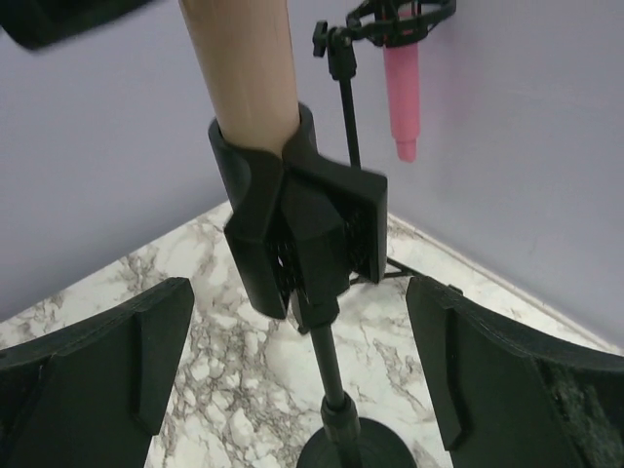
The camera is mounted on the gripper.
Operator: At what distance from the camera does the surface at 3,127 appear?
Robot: 19.9in
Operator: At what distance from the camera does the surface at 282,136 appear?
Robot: 5.4in
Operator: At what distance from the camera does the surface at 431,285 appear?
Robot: 5.0in
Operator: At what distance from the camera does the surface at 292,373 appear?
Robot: 16.9in
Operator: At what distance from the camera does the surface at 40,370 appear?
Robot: 2.7in
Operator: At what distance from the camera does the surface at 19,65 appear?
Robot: 19.2in
